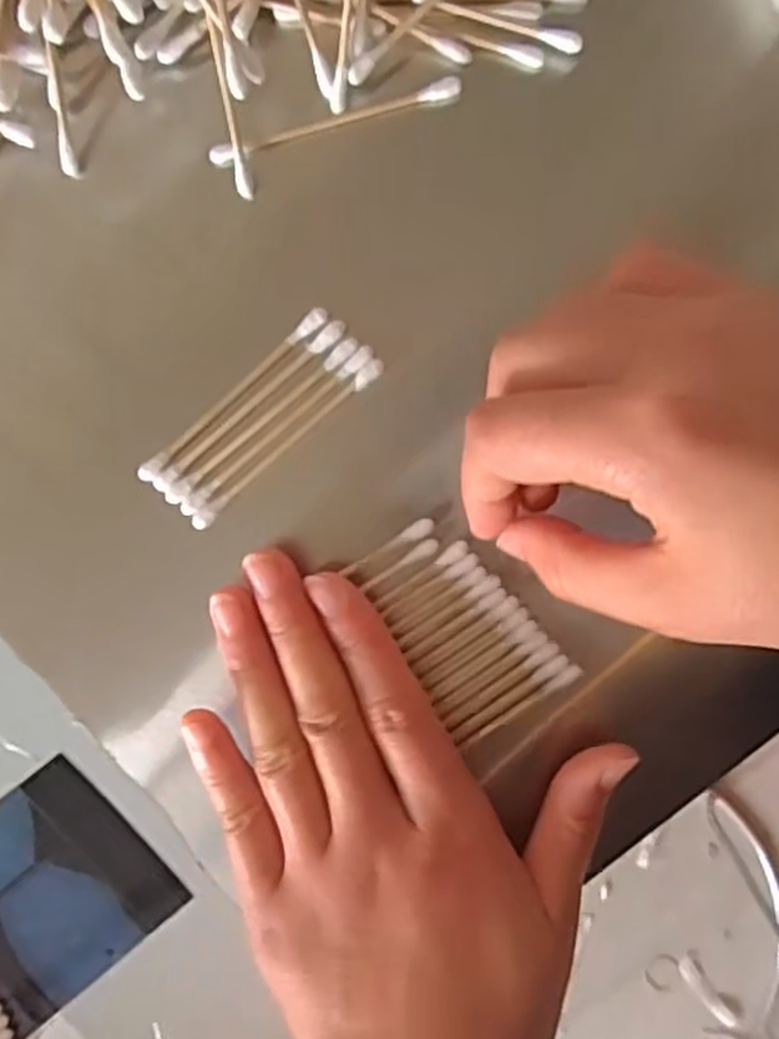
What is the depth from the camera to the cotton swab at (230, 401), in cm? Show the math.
Edges: (145, 481), (329, 314)
True span across the line of sight ≈ 7.1 cm
Span in the image = sqrt((329 - 145)^2 + (481 - 314)^2) = 248 px
Focal length ≈ 860 px
Depth = focal length * true span / span in the image = 860 * 7.1 / 248 = 24.6 cm
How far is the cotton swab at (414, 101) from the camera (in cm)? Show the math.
Edges: (210, 160), (462, 85)
True span across the line of sight ≈ 7.4 cm
Span in the image = sqrt((462 - 210)^2 + (160 - 85)^2) = 263 px
Depth = focal length * true span / span in the image = 860 * 7.4 / 263 = 24.2 cm
